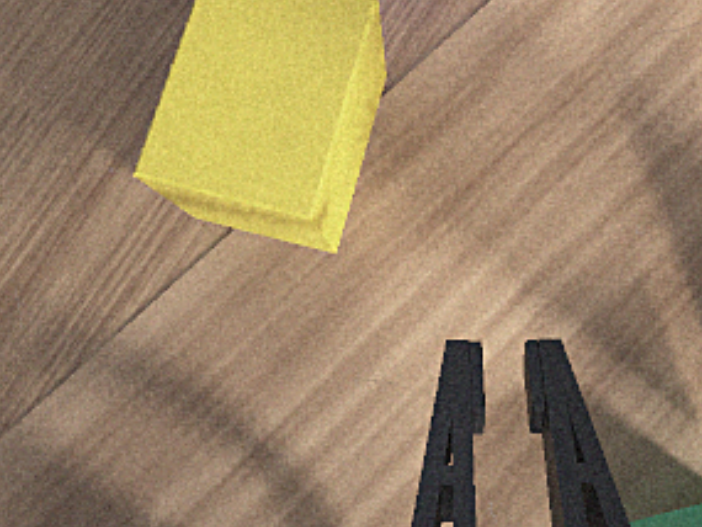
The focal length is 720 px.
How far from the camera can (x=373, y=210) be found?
0.682 ft

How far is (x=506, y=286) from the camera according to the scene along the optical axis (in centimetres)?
20.1

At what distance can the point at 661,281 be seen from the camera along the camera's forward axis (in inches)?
7.74

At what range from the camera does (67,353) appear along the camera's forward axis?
21.1cm

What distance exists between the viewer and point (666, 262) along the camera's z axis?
0.197 metres

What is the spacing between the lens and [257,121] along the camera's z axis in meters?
0.165

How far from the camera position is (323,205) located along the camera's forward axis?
0.555 ft
